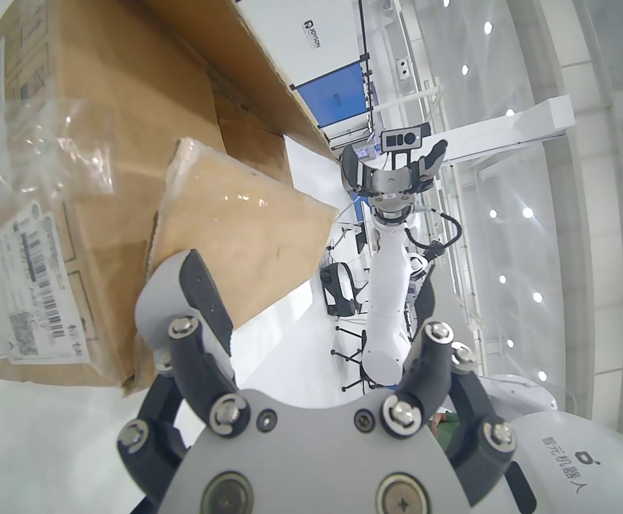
### Compared with the spot at pixel (x=408, y=66), is the spot at pixel (x=315, y=373) closer to the camera? (yes/no)
Yes.

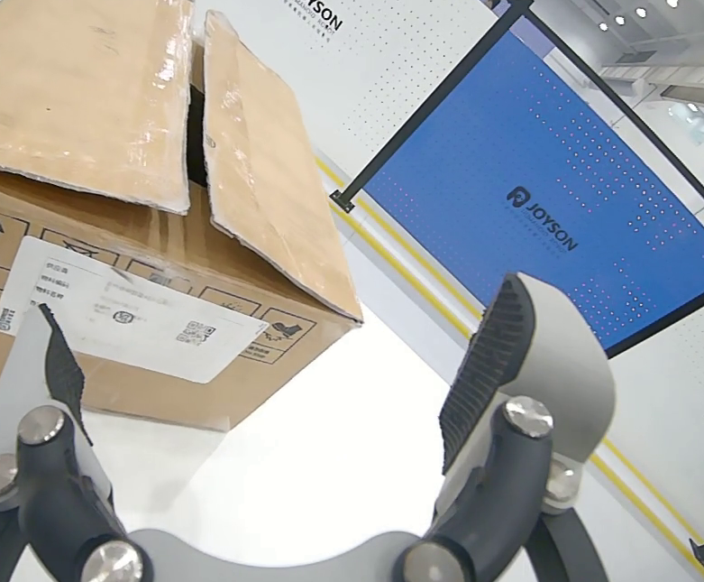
### Compared with the box seen at (x=87, y=79), is the spot at pixel (x=534, y=214) closer to the camera? (yes/no)
No.

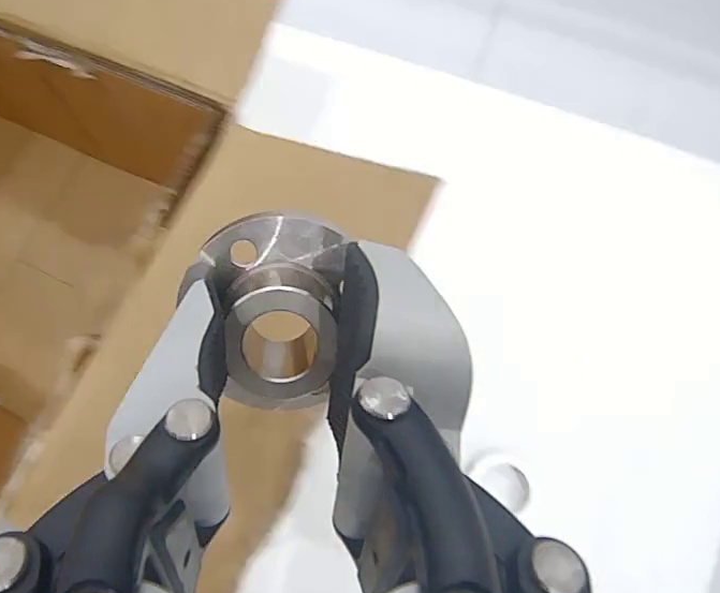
### Compared with the spot at pixel (x=47, y=268), is the spot at pixel (x=357, y=217) closer to the camera? (yes/no)
Yes.

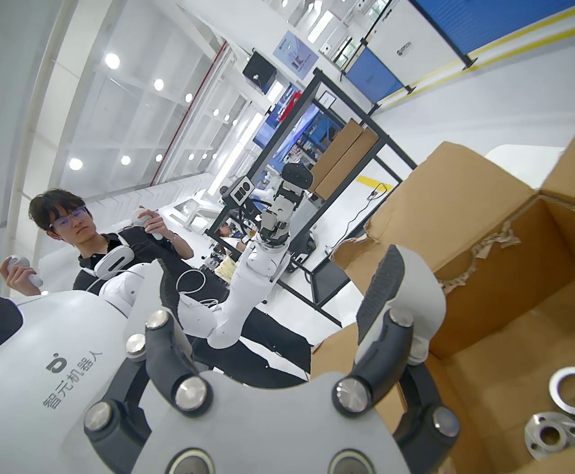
### Compared with the box seen at (x=471, y=189), is the spot at pixel (x=274, y=49) closer to the camera? (yes/no)
No.

